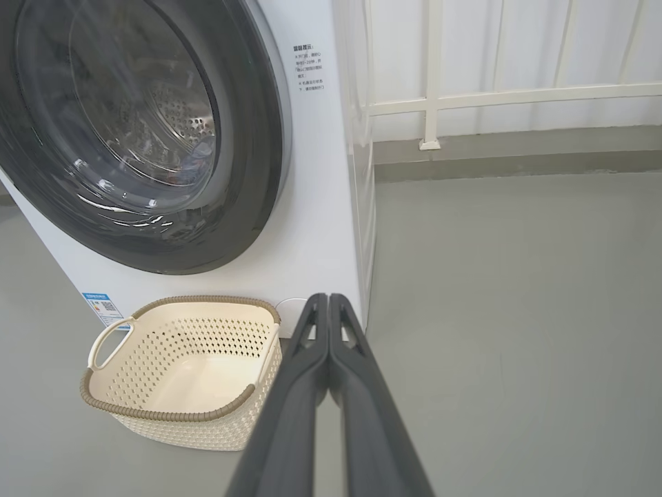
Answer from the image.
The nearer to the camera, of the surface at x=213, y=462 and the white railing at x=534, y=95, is the surface at x=213, y=462.
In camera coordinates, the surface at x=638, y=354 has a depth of 53 cm.
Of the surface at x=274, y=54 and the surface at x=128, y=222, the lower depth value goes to the surface at x=274, y=54.
